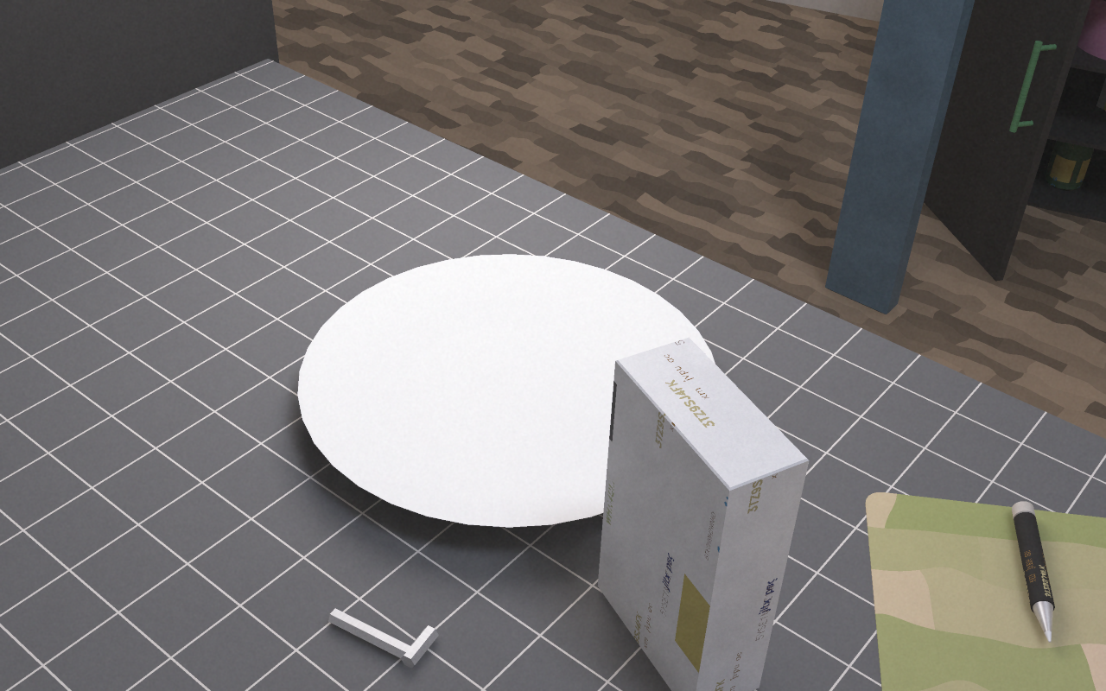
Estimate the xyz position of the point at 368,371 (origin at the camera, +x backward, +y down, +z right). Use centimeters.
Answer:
(-74.6, 1.6, -11.3)

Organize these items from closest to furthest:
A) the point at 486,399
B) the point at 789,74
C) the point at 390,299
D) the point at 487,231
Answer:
the point at 486,399 < the point at 390,299 < the point at 487,231 < the point at 789,74

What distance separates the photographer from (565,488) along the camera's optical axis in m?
0.674

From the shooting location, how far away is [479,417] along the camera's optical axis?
0.725 metres

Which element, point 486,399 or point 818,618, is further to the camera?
point 486,399

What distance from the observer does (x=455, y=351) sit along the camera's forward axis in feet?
2.534

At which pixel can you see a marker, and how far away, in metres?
(1034, 565), 0.636 metres

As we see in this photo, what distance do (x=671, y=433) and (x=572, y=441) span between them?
8.18 inches

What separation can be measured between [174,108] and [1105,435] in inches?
54.18

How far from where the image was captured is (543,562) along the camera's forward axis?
0.643 metres

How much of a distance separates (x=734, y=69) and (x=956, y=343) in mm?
981

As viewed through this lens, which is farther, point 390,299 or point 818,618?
point 390,299

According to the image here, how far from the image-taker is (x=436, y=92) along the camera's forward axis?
99.87 inches

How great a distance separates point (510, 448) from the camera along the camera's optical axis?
0.705 m

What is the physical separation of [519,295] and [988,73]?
4.776 feet

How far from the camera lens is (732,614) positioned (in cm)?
53.2

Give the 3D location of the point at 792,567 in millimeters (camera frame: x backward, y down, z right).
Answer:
(-646, 117, 127)

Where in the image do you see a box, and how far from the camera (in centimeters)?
[696,518], 50.9 centimeters

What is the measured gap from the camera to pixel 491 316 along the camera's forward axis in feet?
2.619
